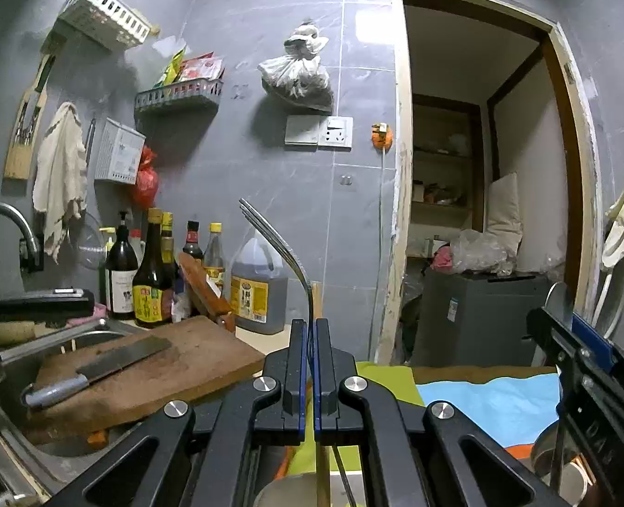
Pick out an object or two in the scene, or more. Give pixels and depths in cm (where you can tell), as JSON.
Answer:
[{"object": "sink", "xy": [22, 409]}, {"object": "cutting board", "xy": [193, 359], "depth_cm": 38.0}, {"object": "wooden stick", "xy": [323, 493]}, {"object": "cleaver", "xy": [96, 370], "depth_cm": 30.6}]

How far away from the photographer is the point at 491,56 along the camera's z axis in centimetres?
126.6

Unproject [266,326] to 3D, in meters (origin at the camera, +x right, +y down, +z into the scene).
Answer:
(-0.103, 0.166, 0.625)

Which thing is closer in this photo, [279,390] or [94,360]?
[279,390]

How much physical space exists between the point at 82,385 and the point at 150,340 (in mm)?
175

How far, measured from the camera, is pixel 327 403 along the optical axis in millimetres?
75

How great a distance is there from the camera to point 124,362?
348 millimetres

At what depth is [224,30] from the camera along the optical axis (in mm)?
705

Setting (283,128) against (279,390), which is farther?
(283,128)

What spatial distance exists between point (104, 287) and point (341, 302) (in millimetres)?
633

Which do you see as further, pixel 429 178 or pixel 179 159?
pixel 429 178

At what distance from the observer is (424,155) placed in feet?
6.242

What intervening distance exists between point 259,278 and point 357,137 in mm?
426

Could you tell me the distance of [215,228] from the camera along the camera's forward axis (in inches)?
27.39

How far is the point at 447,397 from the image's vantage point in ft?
1.157

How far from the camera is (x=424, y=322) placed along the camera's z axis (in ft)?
4.611

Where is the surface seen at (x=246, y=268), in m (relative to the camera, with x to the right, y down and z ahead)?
(-0.152, 0.035, 0.643)

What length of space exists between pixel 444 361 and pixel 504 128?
149.9cm
